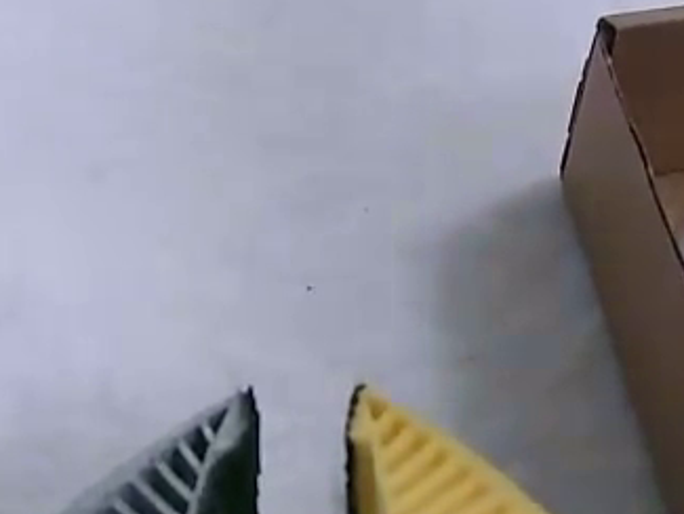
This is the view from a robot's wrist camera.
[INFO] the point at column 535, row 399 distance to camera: 20 cm
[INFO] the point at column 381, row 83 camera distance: 25 cm
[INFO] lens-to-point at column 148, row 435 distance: 20 cm
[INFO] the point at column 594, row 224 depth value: 21 cm
